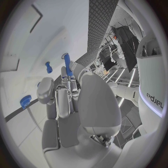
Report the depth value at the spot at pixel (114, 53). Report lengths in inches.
75.4 inches
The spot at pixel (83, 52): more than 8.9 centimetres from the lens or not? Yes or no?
Yes
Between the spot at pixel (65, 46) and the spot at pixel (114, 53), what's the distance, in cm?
275.9 centimetres
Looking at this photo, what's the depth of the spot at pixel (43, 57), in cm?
6.6 centimetres
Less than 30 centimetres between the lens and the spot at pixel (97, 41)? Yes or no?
Yes
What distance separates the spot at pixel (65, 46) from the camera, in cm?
9.0 centimetres
